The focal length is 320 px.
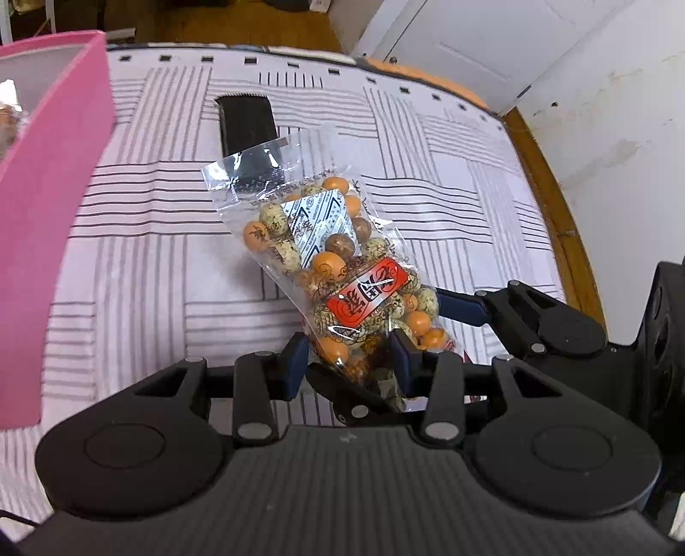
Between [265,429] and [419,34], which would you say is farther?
[419,34]

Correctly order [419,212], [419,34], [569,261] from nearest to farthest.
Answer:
[419,212] < [419,34] < [569,261]

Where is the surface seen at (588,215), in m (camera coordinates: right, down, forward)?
(1.133, -0.230, 1.169)

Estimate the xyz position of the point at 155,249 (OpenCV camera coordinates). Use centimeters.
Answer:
(-14.3, -1.2, 20.9)

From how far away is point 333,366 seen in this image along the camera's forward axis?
140 mm

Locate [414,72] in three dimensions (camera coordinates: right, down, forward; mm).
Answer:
(114, -322, 460)

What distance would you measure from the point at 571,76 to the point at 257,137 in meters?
1.652

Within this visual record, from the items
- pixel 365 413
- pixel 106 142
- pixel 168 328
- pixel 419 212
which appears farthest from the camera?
pixel 419 212

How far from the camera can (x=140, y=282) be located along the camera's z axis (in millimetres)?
196

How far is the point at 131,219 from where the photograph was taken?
0.209m

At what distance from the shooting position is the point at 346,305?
0.154 metres

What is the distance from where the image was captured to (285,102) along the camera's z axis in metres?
0.310

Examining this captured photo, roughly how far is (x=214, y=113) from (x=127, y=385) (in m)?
0.252

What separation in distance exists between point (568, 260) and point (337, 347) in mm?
1573

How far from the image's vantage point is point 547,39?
3.192 feet

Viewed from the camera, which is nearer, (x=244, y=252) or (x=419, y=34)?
(x=244, y=252)

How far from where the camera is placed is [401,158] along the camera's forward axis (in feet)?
1.110

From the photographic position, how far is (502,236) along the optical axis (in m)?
0.360

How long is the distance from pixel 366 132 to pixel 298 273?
0.786ft

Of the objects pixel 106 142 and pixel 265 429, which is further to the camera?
pixel 106 142

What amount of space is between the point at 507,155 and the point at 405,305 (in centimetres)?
42.6

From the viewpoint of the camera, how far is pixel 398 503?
4.2 cm

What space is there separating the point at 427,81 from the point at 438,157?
178mm
